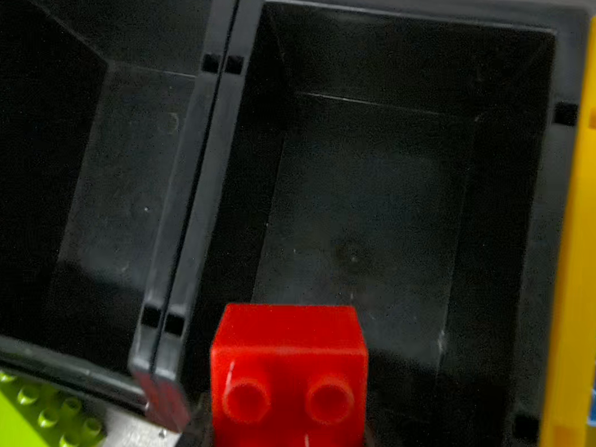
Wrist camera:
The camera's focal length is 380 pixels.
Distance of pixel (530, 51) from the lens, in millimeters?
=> I'd say 131 millimeters.
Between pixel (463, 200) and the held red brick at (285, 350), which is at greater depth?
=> That would be pixel (463, 200).
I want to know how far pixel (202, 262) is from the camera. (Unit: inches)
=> Somewhere near 5.2 inches.
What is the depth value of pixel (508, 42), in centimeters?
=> It's roughly 13.0 centimeters from the lens.
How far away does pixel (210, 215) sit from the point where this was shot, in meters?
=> 0.133 meters, roughly.
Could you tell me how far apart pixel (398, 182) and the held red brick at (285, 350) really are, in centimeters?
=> It's about 13.8 centimeters.
